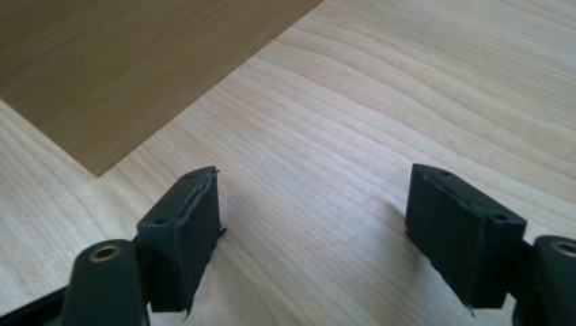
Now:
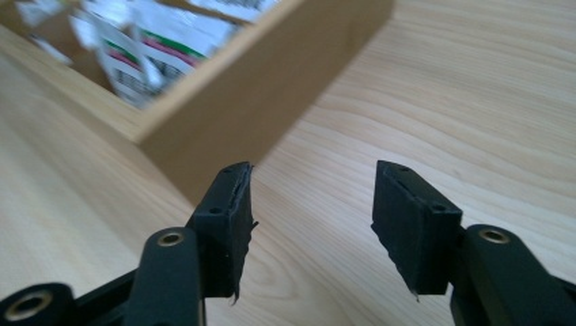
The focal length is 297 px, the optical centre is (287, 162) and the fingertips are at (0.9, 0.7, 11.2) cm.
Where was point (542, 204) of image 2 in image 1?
[556, 191]
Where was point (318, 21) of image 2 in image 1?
out of view
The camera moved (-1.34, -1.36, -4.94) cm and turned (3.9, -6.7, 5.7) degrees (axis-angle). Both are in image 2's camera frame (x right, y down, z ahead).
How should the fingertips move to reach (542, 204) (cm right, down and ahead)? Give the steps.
Same point in image 1: (556, 191)
Lens distortion: small
With the camera's turn undone = (556, 191) rotated by (-3.9, 6.7, -5.7) degrees = (632, 184)
Shift in x = 632 - 542 = 90 px
Pixels from centre = 632 - 287 = 345 px
Depth = (focal length * move right - pixels from centre * move ahead) / shift = (297 * (-1.34) - 345 * (-4.94)) / 90 = (-397.98 - (-1704.3)) / 90 = 1306.32 / 90 = 14.5 cm
Right of the camera ~ 12.6 cm
Down from the camera ~ 2.1 cm
From the fingertips = (right, down, depth) - fingertips = (12.6, 2.1, 14.5) - (0.9, 0.7, 11.2) = (11.7, 1.4, 3.3) cm
Between the fingers? no
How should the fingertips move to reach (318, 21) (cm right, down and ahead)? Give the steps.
Same point in image 1: out of view, so can't triangulate
Estimated depth ~ 17.0 cm
Right of the camera = (x - centre x) * depth / focal length = (318 - 287) * 17.0 / 297 = 1.8 cm
Down from the camera = (y - centre y) * depth / focal length = (21 - 162) * 17.0 / 297 = -8.1 cm
From the fingertips = (right, down, depth) - fingertips = (1.8, -8.1, 17.0) - (0.9, 0.7, 11.2) = (0.9, -8.8, 5.8) cm
Between the fingers? no
